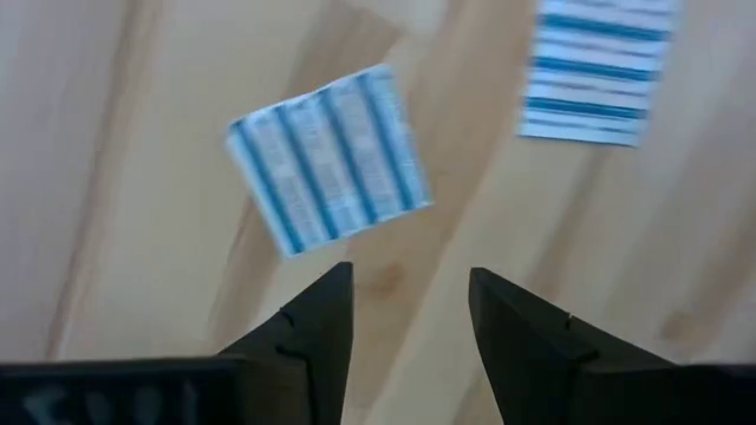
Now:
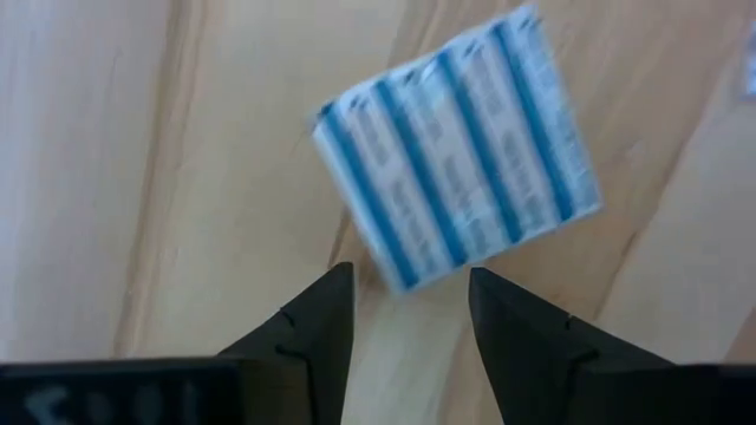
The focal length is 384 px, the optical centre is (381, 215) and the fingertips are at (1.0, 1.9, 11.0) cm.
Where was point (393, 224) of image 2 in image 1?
[286, 208]
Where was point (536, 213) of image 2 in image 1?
[387, 205]
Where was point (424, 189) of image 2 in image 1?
[309, 184]
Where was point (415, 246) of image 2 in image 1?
[301, 224]
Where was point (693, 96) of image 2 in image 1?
[489, 133]
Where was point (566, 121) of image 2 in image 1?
[408, 144]
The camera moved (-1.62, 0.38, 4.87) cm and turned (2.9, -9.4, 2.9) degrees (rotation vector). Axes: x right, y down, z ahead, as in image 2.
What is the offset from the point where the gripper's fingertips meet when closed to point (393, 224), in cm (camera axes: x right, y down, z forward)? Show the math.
Match in image 1: (286, 208)
Lens distortion: small
Without the rotation = (286, 208) rotated by (-2.9, 9.4, -2.9) degrees = (351, 231)
Shift in x = 351 - 393 = -42 px
Pixels from centre = 351 - 381 = -30 px
Depth = (focal length * move right - pixels from centre * move ahead) / shift = (384 * (-1.62) - (-30) * 4.87) / (-42) = (-622.08 - (-146.1)) / (-42) = -475.98 / (-42) = 11.3 cm
Right of the camera = (x - centre x) * depth / focal length = (393 - 381) * 11.3 / 384 = 0.4 cm
Down from the camera = (y - centre y) * depth / focal length = (224 - 215) * 11.3 / 384 = 0.3 cm
Offset = (right, down, depth) - fingertips = (0.4, 0.3, 11.3) - (1.0, 1.9, 11.0) = (-0.6, -1.6, 0.3) cm
Between the fingers? maybe
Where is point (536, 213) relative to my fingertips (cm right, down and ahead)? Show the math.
Match in image 1: (387, 205)
Lens distortion: small
Without the rotation = (387, 205) rotated by (-2.9, 9.4, -2.9) degrees = (451, 223)
Shift in x = 451 - 536 = -85 px
Pixels from centre = 451 - 381 = 70 px
Depth = (focal length * move right - pixels from centre * move ahead) / shift = (384 * (-1.62) - 70 * 4.87) / (-85) = (-622.08 - 340.9) / (-85) = -962.98 / (-85) = 11.3 cm
Right of the camera = (x - centre x) * depth / focal length = (536 - 381) * 11.3 / 384 = 4.6 cm
Down from the camera = (y - centre y) * depth / focal length = (213 - 215) * 11.3 / 384 = -0.1 cm
Offset = (right, down, depth) - fingertips = (4.6, -0.1, 11.3) - (1.0, 1.9, 11.0) = (3.6, -2.0, 0.3) cm
Between the fingers? maybe
